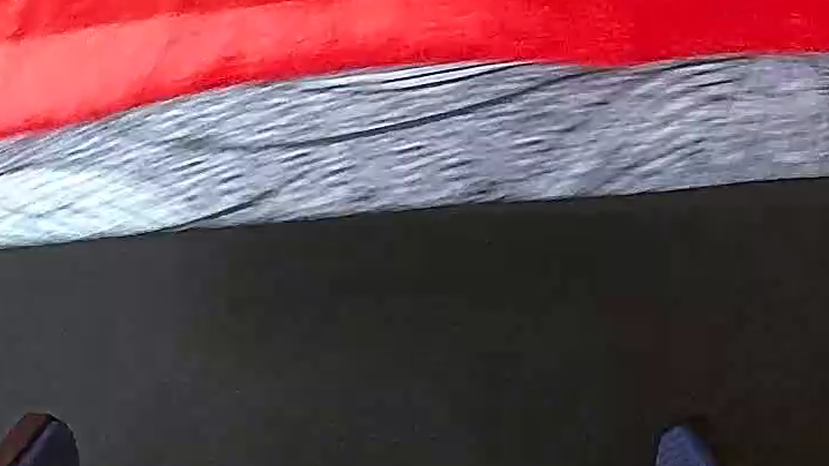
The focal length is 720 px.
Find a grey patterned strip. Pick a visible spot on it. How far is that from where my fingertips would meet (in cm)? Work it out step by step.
Where the fingertips would meet: at (356, 396), depth ≈ 13.1 cm
Grey patterned strip: at (456, 134), depth ≈ 15.7 cm
Forward = object depth − fingertip depth = 15.7 − 13.1 = 2.6 cm
Right of the fingertips ≈ 2.2 cm
Down from the fingertips ≈ -5.2 cm
Total distance = √(forward² + right² + down²) = √(2.6² + 2.2² + (-5.2)²) = 6.2 cm
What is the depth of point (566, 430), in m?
0.148
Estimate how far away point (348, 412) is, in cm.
15.6
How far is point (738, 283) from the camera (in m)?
0.148
